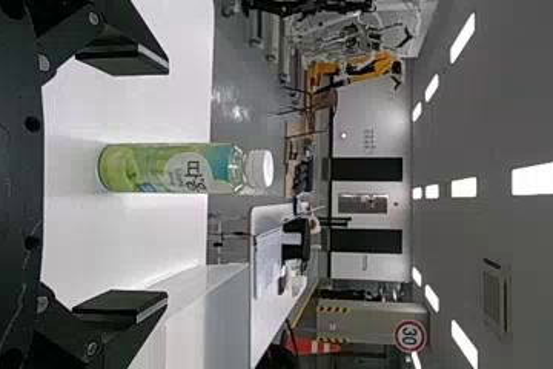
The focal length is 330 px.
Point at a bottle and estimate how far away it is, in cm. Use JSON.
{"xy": [189, 168], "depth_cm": 32.4}
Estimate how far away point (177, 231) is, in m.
0.491
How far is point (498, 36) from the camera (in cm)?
393.9
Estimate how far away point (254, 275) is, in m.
1.216
